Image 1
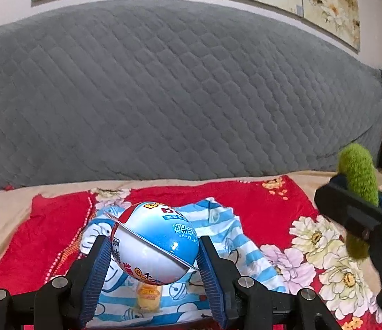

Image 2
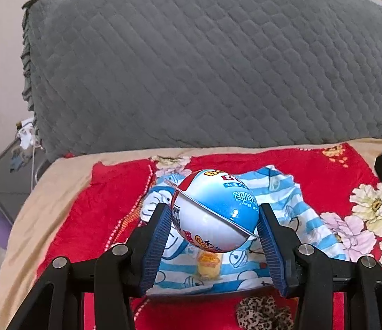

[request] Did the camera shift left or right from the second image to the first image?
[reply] right
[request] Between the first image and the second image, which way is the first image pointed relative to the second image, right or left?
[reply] right
